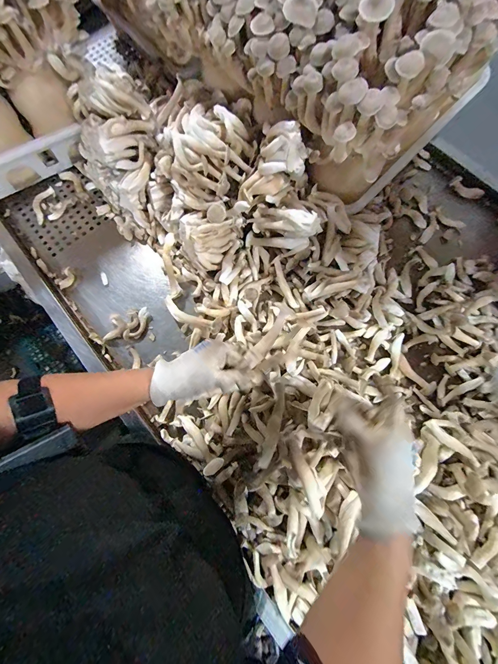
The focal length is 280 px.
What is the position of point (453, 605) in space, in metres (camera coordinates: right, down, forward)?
(0.272, 0.364, 0.373)

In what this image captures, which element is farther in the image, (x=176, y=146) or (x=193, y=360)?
(x=176, y=146)

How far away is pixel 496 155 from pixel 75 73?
1.112m

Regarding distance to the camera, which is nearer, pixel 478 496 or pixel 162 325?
pixel 478 496

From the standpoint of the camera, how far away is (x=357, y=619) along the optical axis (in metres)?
0.247

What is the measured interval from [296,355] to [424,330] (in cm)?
26.0

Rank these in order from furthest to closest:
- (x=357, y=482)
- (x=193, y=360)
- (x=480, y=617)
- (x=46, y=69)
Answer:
(x=46, y=69) → (x=480, y=617) → (x=193, y=360) → (x=357, y=482)

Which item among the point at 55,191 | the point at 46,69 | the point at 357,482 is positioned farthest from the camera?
the point at 55,191

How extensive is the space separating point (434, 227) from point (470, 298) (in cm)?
17.4

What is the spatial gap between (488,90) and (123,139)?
38.27 inches

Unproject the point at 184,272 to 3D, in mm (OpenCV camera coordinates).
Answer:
(-136, -125, 588)

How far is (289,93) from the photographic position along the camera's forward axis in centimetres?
40.2

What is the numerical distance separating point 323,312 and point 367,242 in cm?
15.4

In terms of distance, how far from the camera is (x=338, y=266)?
0.530m

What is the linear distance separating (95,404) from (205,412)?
19.4cm

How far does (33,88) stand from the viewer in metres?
0.547

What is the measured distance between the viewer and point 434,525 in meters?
0.424

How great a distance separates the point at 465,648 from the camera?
1.251 ft

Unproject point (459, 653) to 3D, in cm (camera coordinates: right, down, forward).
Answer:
(28.7, 43.7, 38.2)

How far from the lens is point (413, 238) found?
59.8cm

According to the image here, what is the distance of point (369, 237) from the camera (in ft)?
1.703

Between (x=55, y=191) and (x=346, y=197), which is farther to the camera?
(x=55, y=191)

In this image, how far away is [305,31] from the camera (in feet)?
1.176
